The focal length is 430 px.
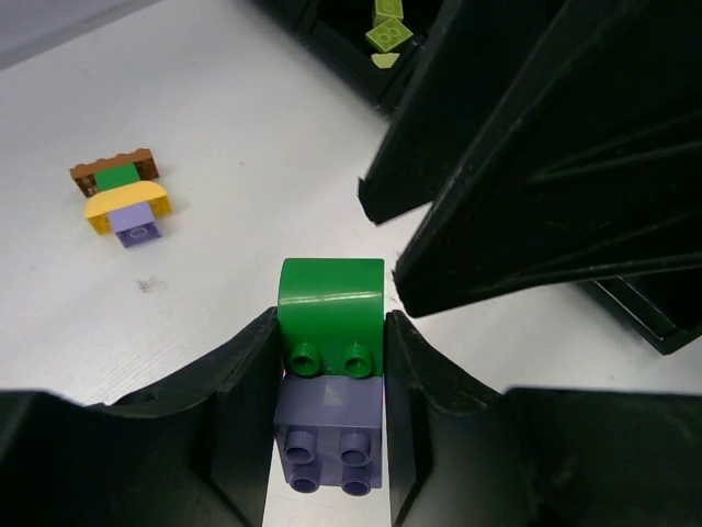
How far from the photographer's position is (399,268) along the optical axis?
0.090 m

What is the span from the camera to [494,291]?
85mm

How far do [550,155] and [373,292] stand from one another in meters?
0.064

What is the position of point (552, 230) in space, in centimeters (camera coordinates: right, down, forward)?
(3.9, -0.8, 8.0)

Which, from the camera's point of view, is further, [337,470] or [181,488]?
[337,470]

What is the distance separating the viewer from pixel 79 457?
43 mm

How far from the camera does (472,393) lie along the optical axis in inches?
3.05

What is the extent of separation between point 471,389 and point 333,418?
51mm

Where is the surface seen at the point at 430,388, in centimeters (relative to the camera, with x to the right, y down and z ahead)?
(1.6, 2.2, 8.1)

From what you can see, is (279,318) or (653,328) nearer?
(279,318)

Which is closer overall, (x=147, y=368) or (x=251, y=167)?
(x=147, y=368)

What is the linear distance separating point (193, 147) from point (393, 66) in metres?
0.206

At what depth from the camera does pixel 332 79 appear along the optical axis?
0.462 meters

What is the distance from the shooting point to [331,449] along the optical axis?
4.82 inches

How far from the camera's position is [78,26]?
428mm

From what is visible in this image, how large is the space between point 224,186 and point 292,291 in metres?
0.294

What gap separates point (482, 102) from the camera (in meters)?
0.118

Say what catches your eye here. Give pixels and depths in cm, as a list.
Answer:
- green brick (329, 301): 12.4 cm
- lilac brick (329, 423): 11.8 cm
- bench (129, 198): 33.7 cm
